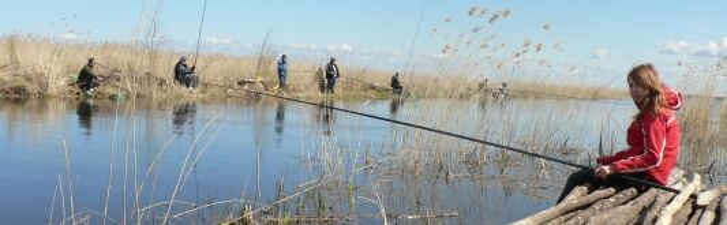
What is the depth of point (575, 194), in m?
4.941
